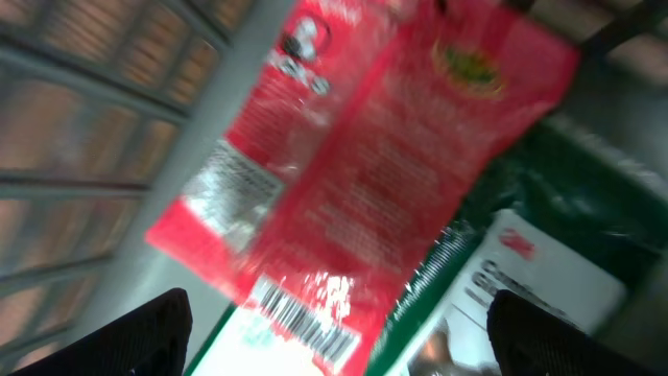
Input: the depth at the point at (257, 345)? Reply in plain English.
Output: 0.154 m, roughly.
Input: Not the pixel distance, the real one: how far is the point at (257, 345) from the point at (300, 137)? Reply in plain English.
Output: About 0.097 m.
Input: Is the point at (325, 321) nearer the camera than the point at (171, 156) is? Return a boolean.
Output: True
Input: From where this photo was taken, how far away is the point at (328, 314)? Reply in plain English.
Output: Depth: 0.126 m.
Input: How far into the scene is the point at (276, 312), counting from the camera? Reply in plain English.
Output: About 0.129 m.
